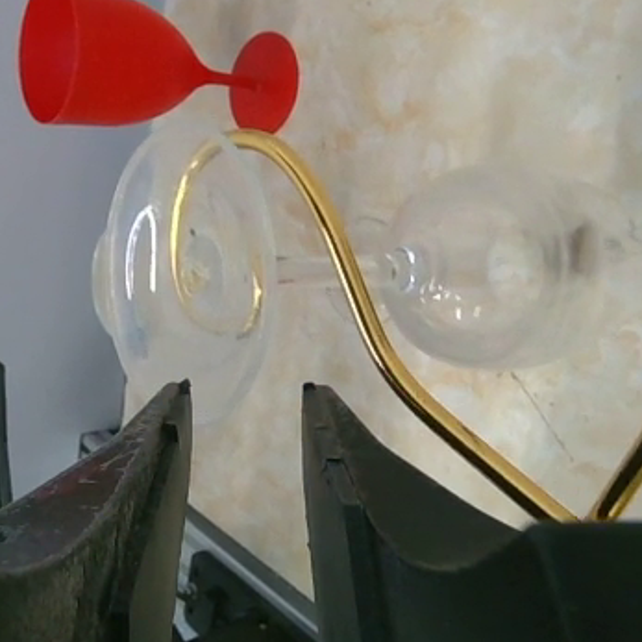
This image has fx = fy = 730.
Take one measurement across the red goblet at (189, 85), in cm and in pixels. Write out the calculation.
Physical size ≈ 18.1 cm
Endpoints: (21, 42), (290, 111)
Size in the image = √((290 − 21)² + (111 − 42)²) = 278 px
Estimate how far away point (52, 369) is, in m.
0.714
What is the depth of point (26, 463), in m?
0.724
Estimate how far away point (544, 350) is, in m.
0.375
